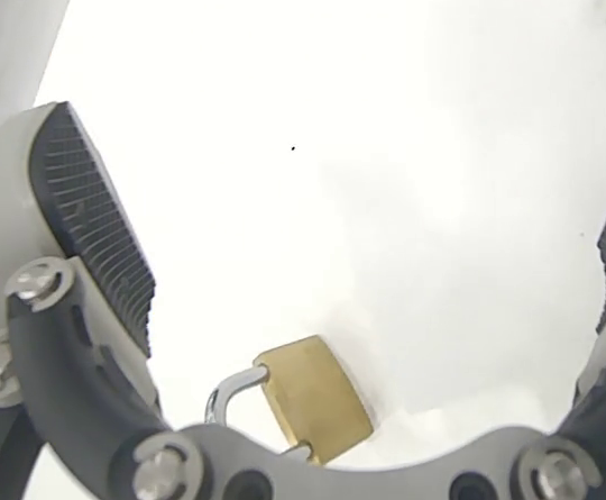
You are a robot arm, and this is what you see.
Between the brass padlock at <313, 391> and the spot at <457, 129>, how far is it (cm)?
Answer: around 11.4cm
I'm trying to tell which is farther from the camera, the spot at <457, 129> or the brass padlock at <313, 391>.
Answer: the brass padlock at <313, 391>
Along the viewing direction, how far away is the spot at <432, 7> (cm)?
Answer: around 19.0cm
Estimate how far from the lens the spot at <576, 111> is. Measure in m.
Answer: around 0.160m
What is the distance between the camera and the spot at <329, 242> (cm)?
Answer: around 23.4cm
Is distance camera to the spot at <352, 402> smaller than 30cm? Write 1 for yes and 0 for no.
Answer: 1
